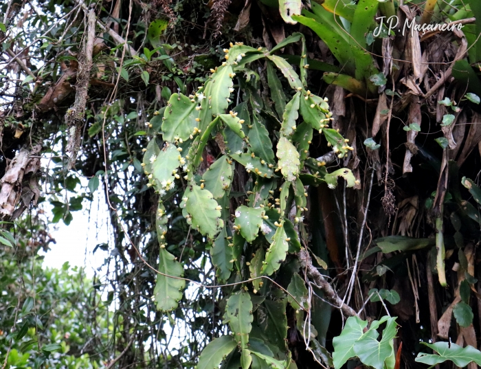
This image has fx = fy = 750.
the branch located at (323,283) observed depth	1.63 metres
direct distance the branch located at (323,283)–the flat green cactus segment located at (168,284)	0.35 metres
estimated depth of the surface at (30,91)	1.94 metres
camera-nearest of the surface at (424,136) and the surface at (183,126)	the surface at (183,126)
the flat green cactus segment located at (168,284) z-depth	1.51 metres
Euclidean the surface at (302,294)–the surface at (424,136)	0.54 metres
